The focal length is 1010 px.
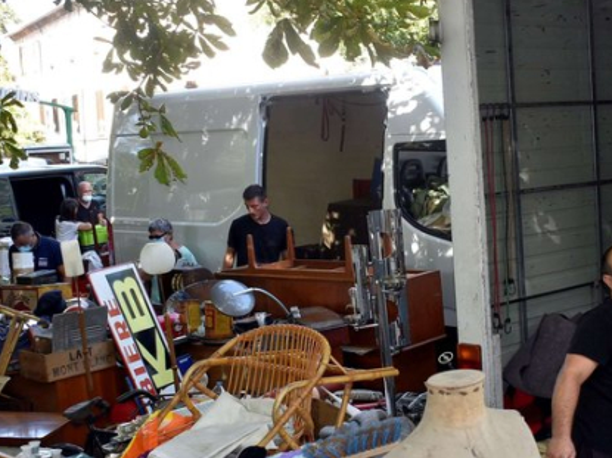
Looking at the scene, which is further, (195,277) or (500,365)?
(195,277)

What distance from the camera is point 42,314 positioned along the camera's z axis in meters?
7.24

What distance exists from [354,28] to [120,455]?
114 inches

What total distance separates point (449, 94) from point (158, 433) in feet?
6.50

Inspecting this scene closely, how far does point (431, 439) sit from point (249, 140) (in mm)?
7886

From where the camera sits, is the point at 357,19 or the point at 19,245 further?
the point at 19,245

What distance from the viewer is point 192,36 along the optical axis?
6453 mm

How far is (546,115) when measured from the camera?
5696 millimetres

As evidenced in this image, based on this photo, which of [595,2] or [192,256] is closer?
[595,2]

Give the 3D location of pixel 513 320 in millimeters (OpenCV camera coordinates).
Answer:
(1153, 508, 5533)

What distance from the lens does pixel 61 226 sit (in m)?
12.1

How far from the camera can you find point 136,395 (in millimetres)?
5867

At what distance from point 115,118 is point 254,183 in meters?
2.71

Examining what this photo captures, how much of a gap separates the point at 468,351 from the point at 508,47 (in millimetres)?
1791

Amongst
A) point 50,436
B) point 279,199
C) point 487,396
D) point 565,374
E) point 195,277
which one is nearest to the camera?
point 565,374

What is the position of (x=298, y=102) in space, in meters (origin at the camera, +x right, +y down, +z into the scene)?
(-0.07, -1.30, 10.41)

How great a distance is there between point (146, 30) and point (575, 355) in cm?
393

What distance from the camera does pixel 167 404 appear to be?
5.13m

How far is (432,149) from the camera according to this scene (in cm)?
791

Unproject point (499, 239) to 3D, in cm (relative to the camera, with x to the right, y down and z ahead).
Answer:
(106, 6, 547)

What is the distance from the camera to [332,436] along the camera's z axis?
14.2ft

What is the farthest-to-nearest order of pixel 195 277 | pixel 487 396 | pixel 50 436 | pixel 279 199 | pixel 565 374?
pixel 279 199
pixel 195 277
pixel 50 436
pixel 487 396
pixel 565 374

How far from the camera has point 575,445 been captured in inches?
153
